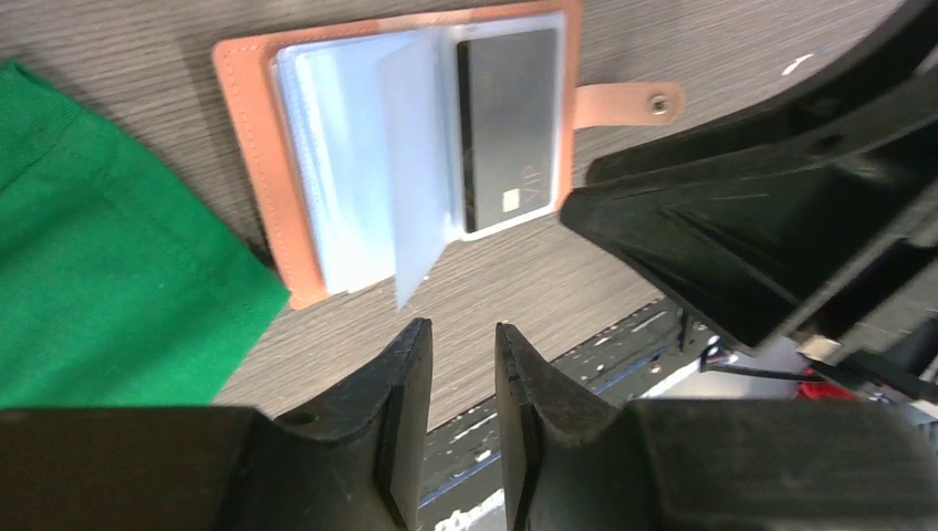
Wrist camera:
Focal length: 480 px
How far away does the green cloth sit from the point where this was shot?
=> 16.8 centimetres
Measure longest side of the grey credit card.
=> 8.4 centimetres
